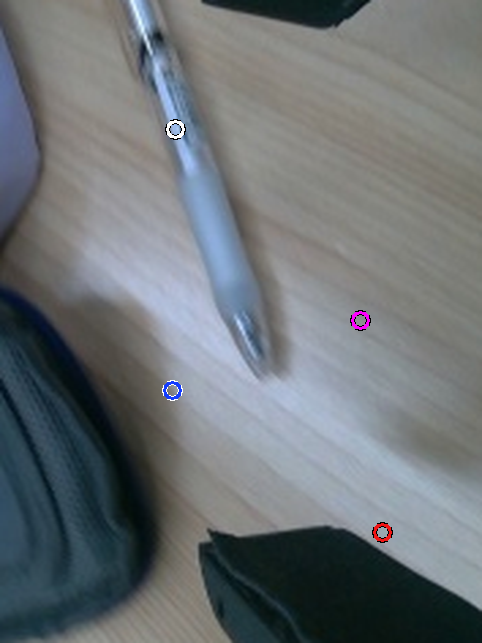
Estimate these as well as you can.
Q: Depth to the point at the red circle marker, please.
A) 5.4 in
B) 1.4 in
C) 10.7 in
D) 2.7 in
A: A) 5.4 in
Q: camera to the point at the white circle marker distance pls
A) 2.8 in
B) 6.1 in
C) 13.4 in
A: B) 6.1 in
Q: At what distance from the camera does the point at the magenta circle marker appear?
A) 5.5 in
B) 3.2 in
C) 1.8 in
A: A) 5.5 in
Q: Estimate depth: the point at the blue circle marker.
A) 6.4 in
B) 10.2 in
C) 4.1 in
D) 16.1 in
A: A) 6.4 in
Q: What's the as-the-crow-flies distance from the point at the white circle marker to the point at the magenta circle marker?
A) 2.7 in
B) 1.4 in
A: A) 2.7 in
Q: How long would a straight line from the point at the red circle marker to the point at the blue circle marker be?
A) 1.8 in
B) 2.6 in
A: B) 2.6 in
